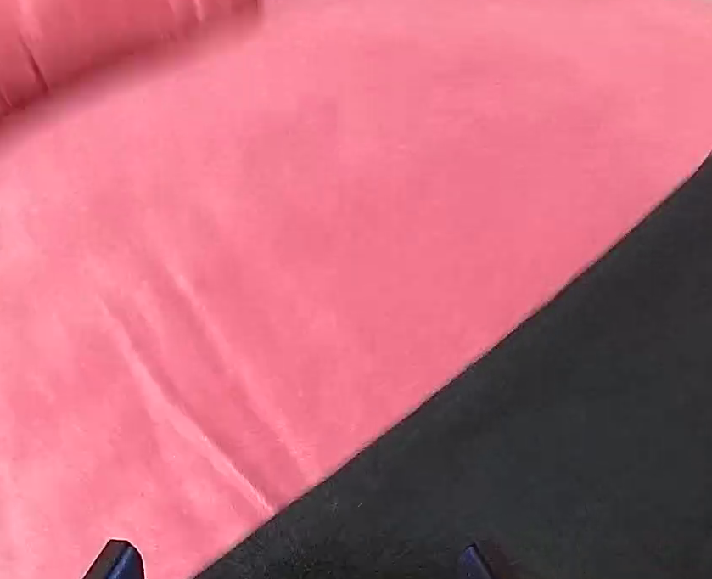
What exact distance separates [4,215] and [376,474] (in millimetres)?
527

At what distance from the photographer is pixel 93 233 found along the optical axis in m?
0.398

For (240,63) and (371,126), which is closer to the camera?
(371,126)

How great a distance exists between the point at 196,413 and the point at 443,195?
0.204 m

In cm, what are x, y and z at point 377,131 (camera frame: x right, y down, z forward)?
(1.9, -13.1, 41.9)

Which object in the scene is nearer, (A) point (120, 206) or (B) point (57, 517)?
(B) point (57, 517)

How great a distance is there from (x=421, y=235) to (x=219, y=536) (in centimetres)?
20.0

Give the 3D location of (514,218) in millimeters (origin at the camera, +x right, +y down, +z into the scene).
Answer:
(96, -45, 307)

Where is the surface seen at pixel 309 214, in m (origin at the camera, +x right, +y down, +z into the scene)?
(-0.030, -0.050, 0.344)

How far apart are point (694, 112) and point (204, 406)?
48.4cm

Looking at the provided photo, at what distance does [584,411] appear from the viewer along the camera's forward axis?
20.1 cm

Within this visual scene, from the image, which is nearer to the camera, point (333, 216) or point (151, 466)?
point (151, 466)

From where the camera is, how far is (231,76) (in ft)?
2.025

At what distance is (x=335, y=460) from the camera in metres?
0.208

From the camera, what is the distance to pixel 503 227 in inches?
11.90

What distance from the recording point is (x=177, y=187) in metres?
0.417

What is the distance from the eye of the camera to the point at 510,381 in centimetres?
22.0

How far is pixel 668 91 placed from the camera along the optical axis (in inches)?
17.01

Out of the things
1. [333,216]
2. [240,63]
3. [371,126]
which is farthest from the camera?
[240,63]

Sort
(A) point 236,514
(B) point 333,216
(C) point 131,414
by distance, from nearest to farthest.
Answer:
(A) point 236,514 < (C) point 131,414 < (B) point 333,216

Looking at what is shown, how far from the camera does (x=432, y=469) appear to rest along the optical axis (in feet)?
0.640

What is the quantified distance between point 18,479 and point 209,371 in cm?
12.6

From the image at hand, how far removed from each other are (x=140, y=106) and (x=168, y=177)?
10.36 inches
